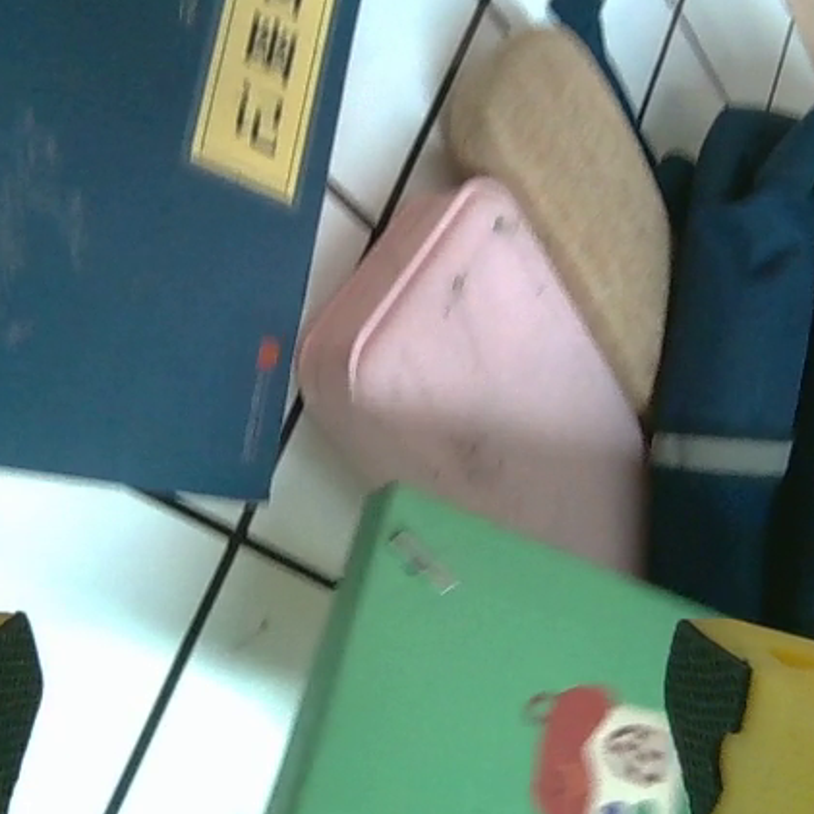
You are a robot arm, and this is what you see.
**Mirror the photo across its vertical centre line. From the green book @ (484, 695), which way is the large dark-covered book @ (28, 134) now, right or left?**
right

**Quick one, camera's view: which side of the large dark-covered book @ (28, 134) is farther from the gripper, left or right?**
left

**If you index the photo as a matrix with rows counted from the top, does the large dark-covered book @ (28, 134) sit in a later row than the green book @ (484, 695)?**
no

